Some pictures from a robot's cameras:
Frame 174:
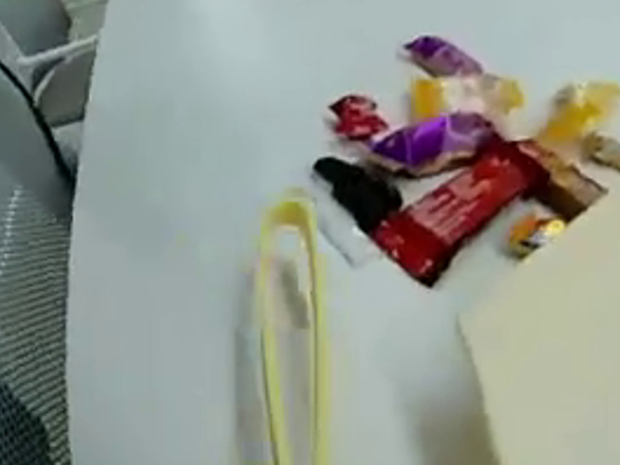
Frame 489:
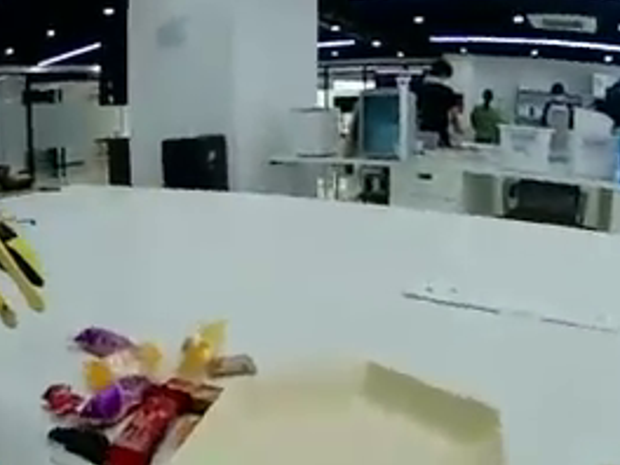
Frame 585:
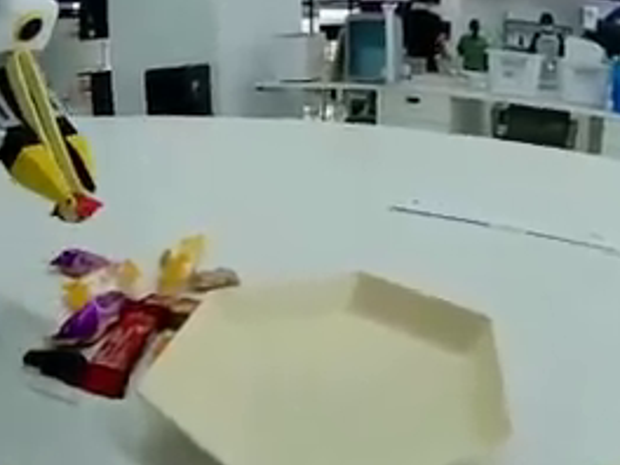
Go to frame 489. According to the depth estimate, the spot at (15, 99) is 551 cm from the camera.
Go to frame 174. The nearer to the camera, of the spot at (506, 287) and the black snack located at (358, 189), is the spot at (506, 287).
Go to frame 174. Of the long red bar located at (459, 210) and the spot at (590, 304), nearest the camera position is the spot at (590, 304).
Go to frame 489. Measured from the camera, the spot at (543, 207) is 314 cm away.
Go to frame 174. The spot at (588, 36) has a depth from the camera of 43 cm.
